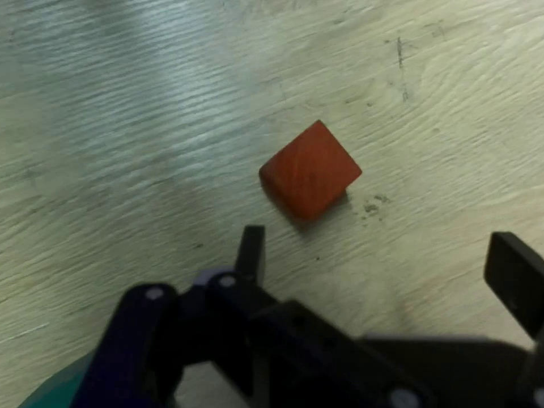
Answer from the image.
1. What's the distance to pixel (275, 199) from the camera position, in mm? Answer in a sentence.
The z-distance from the camera to pixel (275, 199) is 274 millimeters.
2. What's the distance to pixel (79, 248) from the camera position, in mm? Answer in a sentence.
The z-distance from the camera to pixel (79, 248) is 257 millimeters.
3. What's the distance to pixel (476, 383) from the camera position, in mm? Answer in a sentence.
The z-distance from the camera to pixel (476, 383) is 82 millimeters.
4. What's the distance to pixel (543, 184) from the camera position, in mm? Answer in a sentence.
The z-distance from the camera to pixel (543, 184) is 304 millimeters.
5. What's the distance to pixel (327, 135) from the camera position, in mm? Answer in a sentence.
The z-distance from the camera to pixel (327, 135) is 251 millimeters.
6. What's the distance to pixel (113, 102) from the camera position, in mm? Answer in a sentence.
The z-distance from the camera to pixel (113, 102) is 265 millimeters.
